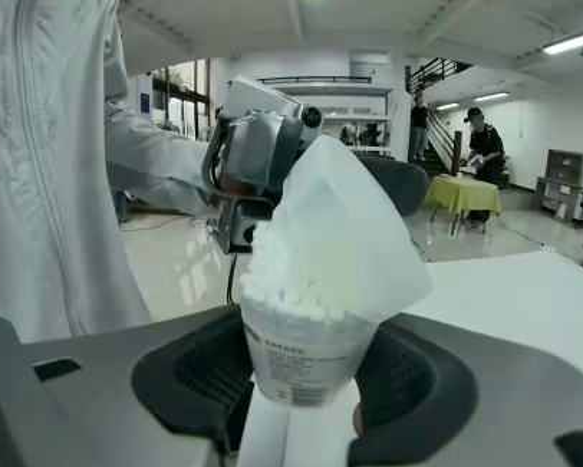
(1) How do pixel column 404, row 10 and pixel column 140, row 68 compare, which is closer to the camera?
Solution: Pixel column 404, row 10
(2) How do pixel column 239, row 30 and pixel column 405, row 15 compare, which is closer to the camera?
Solution: Pixel column 405, row 15
(3) How do pixel column 266, row 48 and pixel column 338, row 25 compare, which is closer to the camera?
Solution: Pixel column 338, row 25
(4) Range to pixel column 398, row 40?
Solution: Roughly 2.56 metres
(5) In the actual world, pixel column 266, row 48 is how far from pixel column 338, row 25?
Solution: Roughly 1.30 metres
(6) what's the real distance pixel column 405, row 15 to pixel column 239, row 30
Solution: Roughly 2.73 metres
(7) How far is pixel column 404, row 10 from pixel column 398, row 40?
Solution: Roughly 0.74 metres
